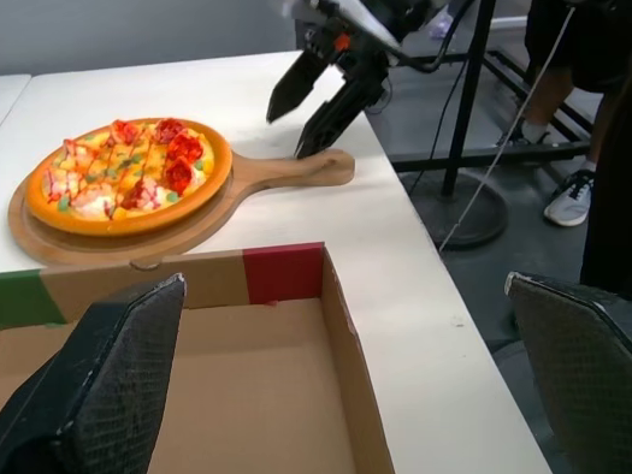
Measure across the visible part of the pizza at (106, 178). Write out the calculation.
Physical span ≈ 15.2 cm
Endpoints: (28, 203), (213, 145)
Span in the image = √((213 - 28)² + (203 - 145)²) = 194 px
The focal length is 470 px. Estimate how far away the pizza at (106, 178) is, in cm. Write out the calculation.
Distance = focal length × physical span / span in the image = 470 × 15.2 / 194 = 36.8 cm
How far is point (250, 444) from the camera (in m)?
0.242
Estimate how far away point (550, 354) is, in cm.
8.7
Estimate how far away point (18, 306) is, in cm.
28.7
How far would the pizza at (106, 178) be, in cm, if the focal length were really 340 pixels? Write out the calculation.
Distance = focal length × physical span / span in the image = 340 × 15.2 / 194 = 26.6 cm
